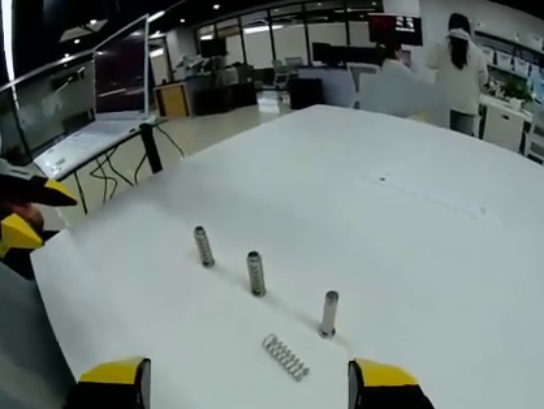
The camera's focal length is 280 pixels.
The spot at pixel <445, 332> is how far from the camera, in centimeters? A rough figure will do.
It's 23 centimeters away.
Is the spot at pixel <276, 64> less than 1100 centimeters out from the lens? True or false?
True
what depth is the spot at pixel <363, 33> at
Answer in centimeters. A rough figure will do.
487 centimeters, roughly.
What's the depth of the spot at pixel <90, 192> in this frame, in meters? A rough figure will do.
2.53 meters from the camera.
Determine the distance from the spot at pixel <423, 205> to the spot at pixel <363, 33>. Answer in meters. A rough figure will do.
Estimated: 6.04 meters.
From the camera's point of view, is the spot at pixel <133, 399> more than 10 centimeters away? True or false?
False
